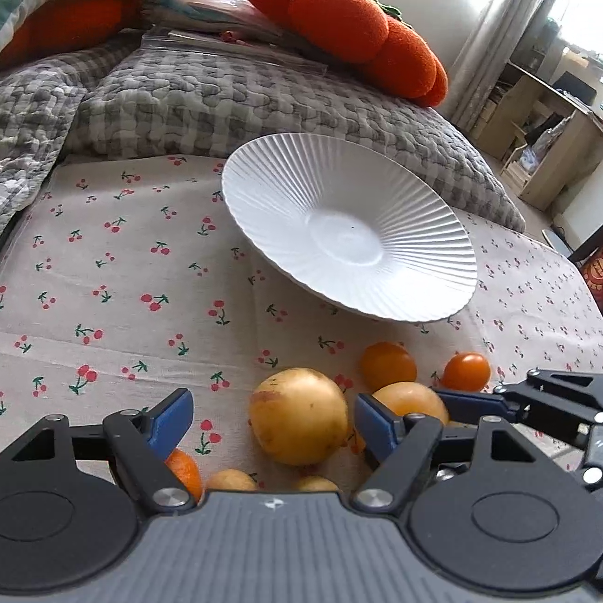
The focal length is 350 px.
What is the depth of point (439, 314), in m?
0.203
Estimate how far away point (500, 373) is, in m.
0.242
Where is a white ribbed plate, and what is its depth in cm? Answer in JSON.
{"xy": [339, 216], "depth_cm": 28.8}
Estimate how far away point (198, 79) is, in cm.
27.2
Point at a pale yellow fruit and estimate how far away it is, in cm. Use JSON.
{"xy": [298, 411], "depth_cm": 15.3}
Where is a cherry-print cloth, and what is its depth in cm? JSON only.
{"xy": [127, 290], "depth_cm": 20.7}
